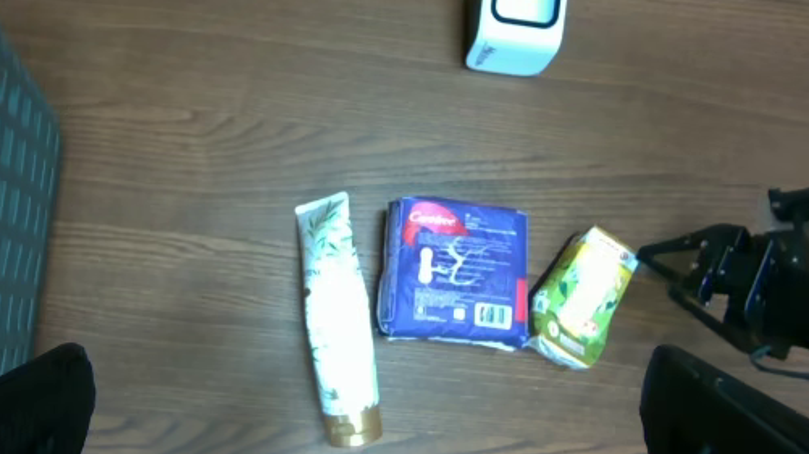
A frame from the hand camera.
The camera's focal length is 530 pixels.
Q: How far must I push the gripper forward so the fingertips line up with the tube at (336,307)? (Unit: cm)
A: 28.4 centimeters
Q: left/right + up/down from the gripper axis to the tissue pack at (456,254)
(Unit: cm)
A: right by 8.4 centimeters, down by 18.4 centimeters
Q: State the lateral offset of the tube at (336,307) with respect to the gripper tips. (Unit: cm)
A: left by 2.0 centimeters
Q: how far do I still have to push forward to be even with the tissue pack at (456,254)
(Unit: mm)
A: 320 millimeters
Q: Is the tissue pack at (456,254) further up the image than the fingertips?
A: yes
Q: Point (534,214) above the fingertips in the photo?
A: yes
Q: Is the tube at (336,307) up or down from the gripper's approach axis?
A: down
